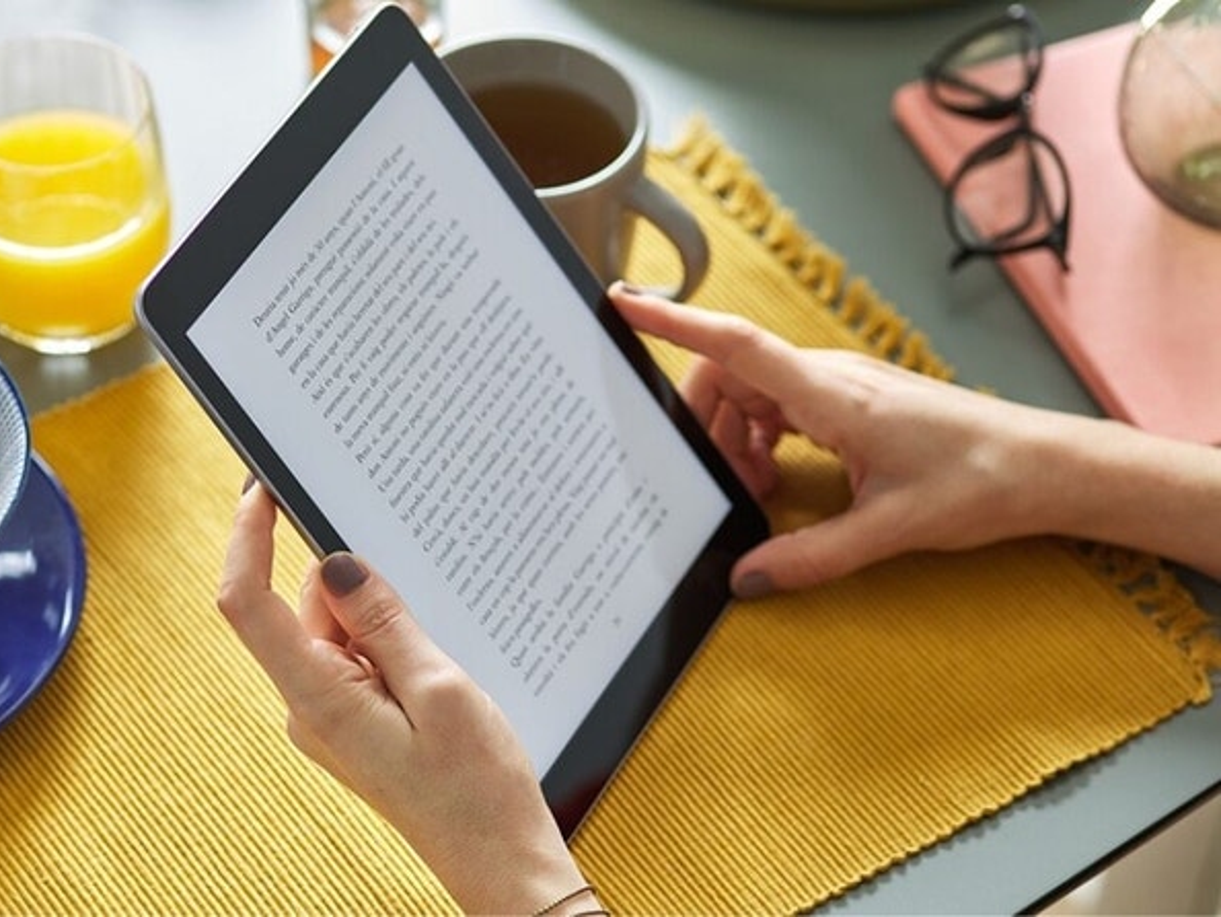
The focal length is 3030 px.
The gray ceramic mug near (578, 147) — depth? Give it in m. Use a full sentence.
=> The camera sees the gray ceramic mug near (578, 147) at a depth of 1.070 m.
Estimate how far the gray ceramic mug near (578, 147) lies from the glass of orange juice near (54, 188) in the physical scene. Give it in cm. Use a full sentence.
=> The glass of orange juice near (54, 188) and the gray ceramic mug near (578, 147) sit about 18.5 cm from each other.
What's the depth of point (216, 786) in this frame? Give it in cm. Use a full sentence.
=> The depth of point (216, 786) is 96.6 cm.
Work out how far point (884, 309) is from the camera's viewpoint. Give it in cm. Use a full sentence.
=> From the viewpoint of this photo, point (884, 309) is 110.1 cm away.
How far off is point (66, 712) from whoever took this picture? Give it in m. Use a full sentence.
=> From the lens, point (66, 712) is about 0.980 m away.
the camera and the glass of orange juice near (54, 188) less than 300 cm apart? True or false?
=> True
